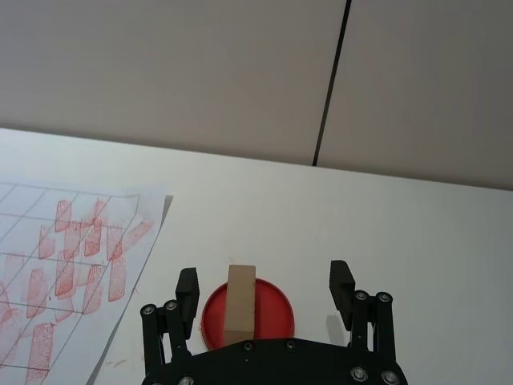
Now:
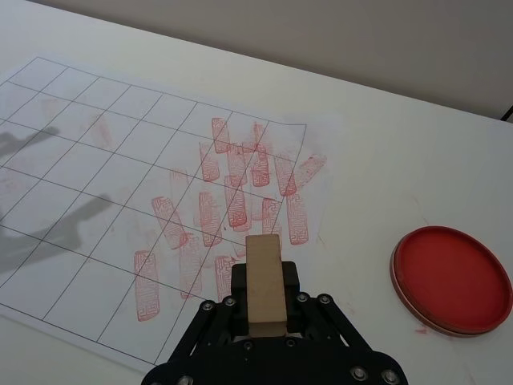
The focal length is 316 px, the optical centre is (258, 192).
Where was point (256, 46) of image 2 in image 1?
[111, 133]
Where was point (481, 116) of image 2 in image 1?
[296, 166]
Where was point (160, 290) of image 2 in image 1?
out of view
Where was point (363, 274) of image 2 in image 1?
hidden
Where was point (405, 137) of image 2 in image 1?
[228, 193]
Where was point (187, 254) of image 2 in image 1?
[8, 328]
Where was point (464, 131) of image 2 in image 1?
[279, 180]
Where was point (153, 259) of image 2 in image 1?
out of view
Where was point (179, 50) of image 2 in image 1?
[40, 144]
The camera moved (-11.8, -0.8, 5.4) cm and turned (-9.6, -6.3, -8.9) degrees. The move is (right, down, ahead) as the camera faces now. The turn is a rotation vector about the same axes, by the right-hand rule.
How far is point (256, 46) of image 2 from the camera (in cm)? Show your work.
Same point in image 1: (111, 133)
Lens distortion: small
With the camera's turn undone = (111, 133) rotated by (9.6, 6.3, 8.9) degrees = (160, 60)
Disparity in x = 160 − 256 = -96 px
Pixels from centre = 160 − 258 = -98 px
Depth = (focal length × move right − pixels from centre × move ahead) ÷ disparity = (316 × (-11.8) − (-98) × 5.4) ÷ (-96) = (-3728.8 − (-529.2)) ÷ (-96) = -3199.6 ÷ (-96) = 33.3 cm
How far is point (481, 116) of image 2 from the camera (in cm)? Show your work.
Same point in image 1: (296, 166)
Lens distortion: small
With the camera's turn undone = (296, 166) rotated by (9.6, 6.3, 8.9) degrees = (341, 120)
Disparity in x = 341 − 481 = -140 px
Pixels from centre = 341 − 258 = 83 px
Depth = (focal length × move right − pixels from centre × move ahead) ÷ disparity = (316 × (-11.8) − 83 × 5.4) ÷ (-140) = (-3728.8 − 448.2) ÷ (-140) = -4177 ÷ (-140) = 29.8 cm
